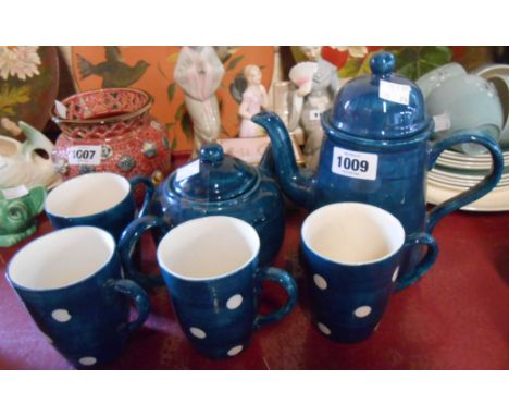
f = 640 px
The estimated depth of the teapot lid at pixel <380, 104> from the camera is 58.4cm.
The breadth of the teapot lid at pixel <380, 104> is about 8.3cm.
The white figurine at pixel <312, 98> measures 4.9cm across.
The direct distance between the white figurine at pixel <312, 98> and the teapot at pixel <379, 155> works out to 24.1cm.
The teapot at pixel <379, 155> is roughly 23.3cm across.
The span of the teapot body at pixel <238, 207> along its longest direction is 13.1cm.
